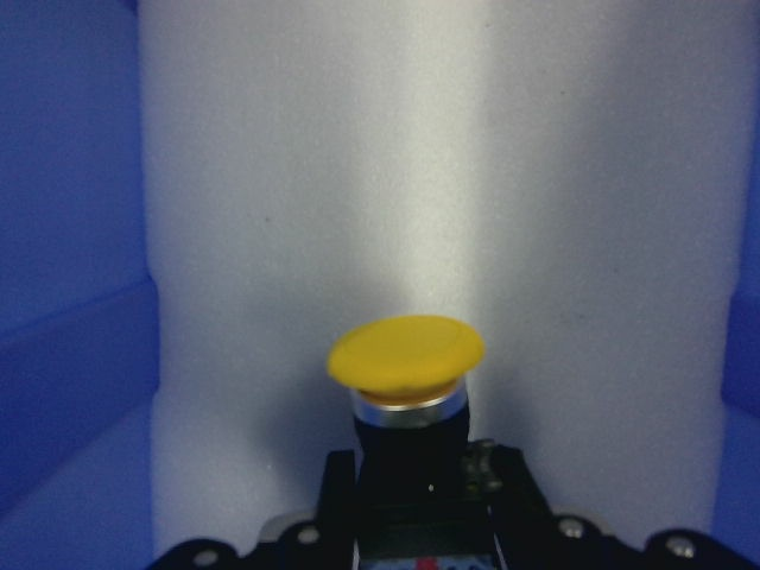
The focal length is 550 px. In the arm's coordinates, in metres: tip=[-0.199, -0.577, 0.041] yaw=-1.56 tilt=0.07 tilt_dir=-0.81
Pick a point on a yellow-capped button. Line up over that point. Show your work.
Yellow-capped button: at (399, 356)
Going straight down, the gripper lands at: (423, 483)
Error right in the image ≈ -0.007 m
Error up in the image ≈ 0.040 m
Image right, in the arm's axes = (cos(yaw), sin(yaw)) = (cos(-1.56), sin(-1.56)) = (0.011, -1.000)
Image up, in the arm's axes = (-sin(yaw), cos(yaw)) = (1.000, 0.011)
Move = error right * image right + error up * image up = -0.007 * (0.011, -1.000) + 0.040 * (1.000, 0.011) = (0.040, 0.007) m
New position = tip + move = (-0.199, -0.577) + (0.040, 0.007) = (-0.159, -0.570) m
Length of the move = sqrt(0.040^2 + 0.007^2) = 0.041 m
Lined up before the move (within 0.02 m)? 0.041 >= 0.02, so no
